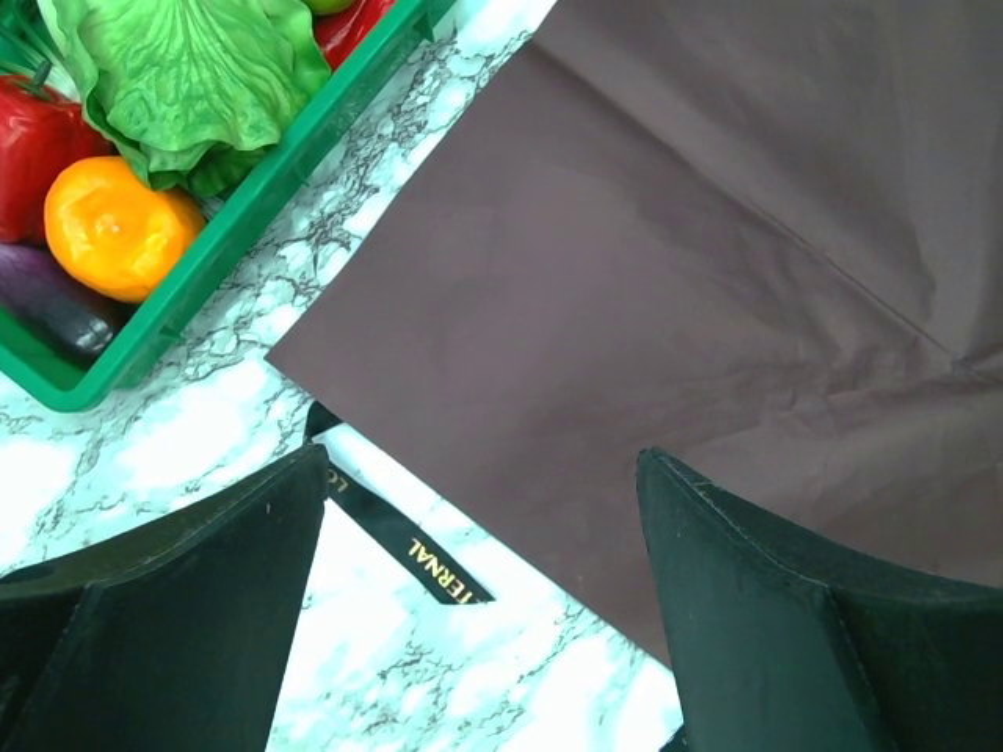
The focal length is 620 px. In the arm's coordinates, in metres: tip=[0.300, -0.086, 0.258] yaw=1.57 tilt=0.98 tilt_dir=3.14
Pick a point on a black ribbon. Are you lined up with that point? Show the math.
Black ribbon: pixel (417, 552)
Spot straight below the gripper: (492, 453)
Error right in the image ~ -0.047 m
Error up in the image ~ -0.062 m
Image right, in the arm's axes = (cos(yaw), sin(yaw)) = (cos(1.57), sin(1.57)) = (0.001, 1.000)
Image up, in the arm's axes = (-sin(yaw), cos(yaw)) = (-1.000, 0.001)
Move = error right * image right + error up * image up = -0.047 * (0.001, 1.000) + (-0.062) * (-1.000, 0.001) = (0.062, -0.047) m
Target = tip + move = (0.300, -0.086) + (0.062, -0.047) = (0.362, -0.133) m
Length of the move = sqrt(0.062**2 + (-0.047)**2) = 0.078 m
Lined up (within 0.02 m)? 0.078 >= 0.02, so no
